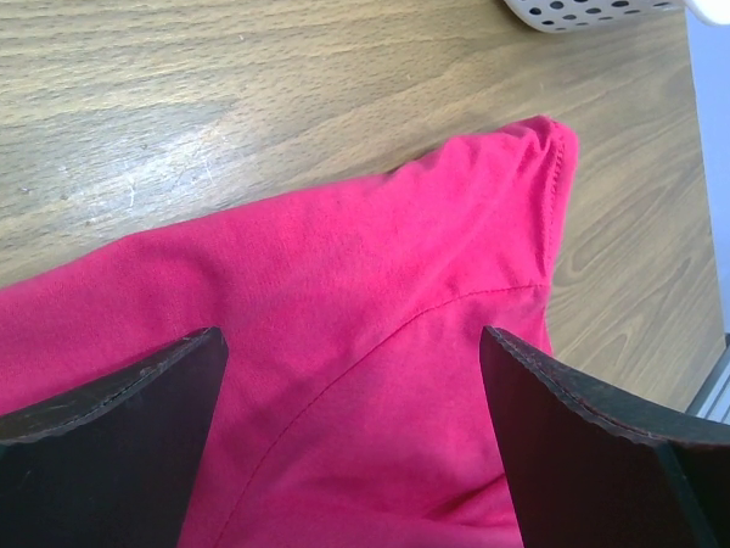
(1) What is the depth separation between the surface at (352, 79) and the sleeve near (512, 218), the farther of the two?
(A) 0.03 metres (B) 0.05 metres (C) 0.07 metres
Solution: B
(2) distance from camera to the surface at (448, 16)?
(A) 0.11 metres (B) 0.05 metres (C) 0.02 metres (D) 0.22 metres
Solution: D
(3) Distance of the surface at (499, 257) from the lens?
(A) 0.47 metres (B) 0.23 metres (C) 0.11 metres
Solution: B
(4) What's the camera's distance to the surface at (209, 218)?
(A) 0.15 metres (B) 0.28 metres
Solution: A
(5) Does the surface at (675, 212) lie farther from the camera than the surface at (133, 261)?
(A) No (B) Yes
Solution: B
